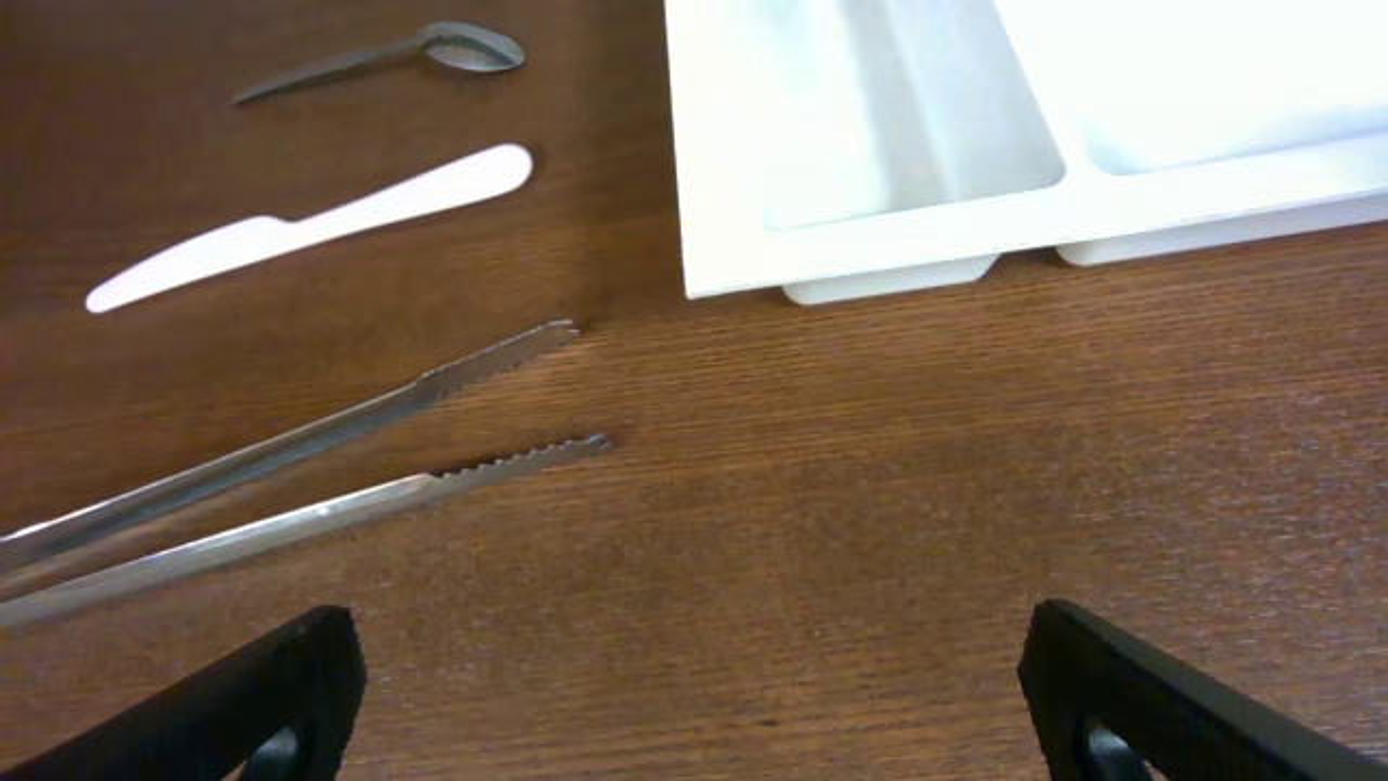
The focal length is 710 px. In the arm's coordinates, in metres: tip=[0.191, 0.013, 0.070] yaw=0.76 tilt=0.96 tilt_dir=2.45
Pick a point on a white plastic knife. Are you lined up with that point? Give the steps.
White plastic knife: pixel (480, 176)
Going straight down, the gripper lands at: (748, 695)
Error right in the image ≈ -0.092 m
Error up in the image ≈ 0.174 m
Image right, in the arm's axes = (cos(yaw), sin(yaw)) = (cos(0.76), sin(0.76)) = (0.725, 0.689)
Image up, in the arm's axes = (-sin(yaw), cos(yaw)) = (-0.689, 0.725)
Move = error right × image right + error up × image up = -0.092 × (0.725, 0.689) + 0.174 × (-0.689, 0.725) = (-0.187, 0.063) m
Target = tip + move = (0.191, 0.013) + (-0.187, 0.063) = (0.004, 0.076) m
Length of the move = √((-0.187)² + 0.063²) = 0.197 m
Lined up (within 0.02 m)? 0.197 ≥ 0.02, so no
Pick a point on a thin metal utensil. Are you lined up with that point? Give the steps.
Thin metal utensil: pixel (354, 508)
Going straight down, the gripper lands at: (748, 695)
Error right in the image ≈ -0.112 m
Error up in the image ≈ 0.050 m
Image right, in the arm's axes = (cos(yaw), sin(yaw)) = (cos(0.76), sin(0.76)) = (0.725, 0.689)
Image up, in the arm's axes = (-sin(yaw), cos(yaw)) = (-0.689, 0.725)
Move = error right × image right + error up × image up = -0.112 × (0.725, 0.689) + 0.050 × (-0.689, 0.725) = (-0.116, -0.041) m
Target = tip + move = (0.191, 0.013) + (-0.116, -0.041) = (0.075, -0.028) m
Length of the move = √((-0.116)² + (-0.041)²) = 0.123 m
Lined up (within 0.02 m)? 0.123 ≥ 0.02, so no
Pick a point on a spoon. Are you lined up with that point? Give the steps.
Spoon: pixel (473, 50)
Going straight down, the gripper lands at: (748, 695)
Error right in the image ≈ -0.105 m
Error up in the image ≈ 0.243 m
Image right, in the arm's axes = (cos(yaw), sin(yaw)) = (cos(0.76), sin(0.76)) = (0.725, 0.689)
Image up, in the arm's axes = (-sin(yaw), cos(yaw)) = (-0.689, 0.725)
Move = error right × image right + error up × image up = -0.105 × (0.725, 0.689) + 0.243 × (-0.689, 0.725) = (-0.244, 0.104) m
Target = tip + move = (0.191, 0.013) + (-0.244, 0.104) = (-0.053, 0.117) m
Length of the move = √((-0.244)² + 0.104²) = 0.265 m
Lined up (within 0.02 m)? 0.265 ≥ 0.02, so no
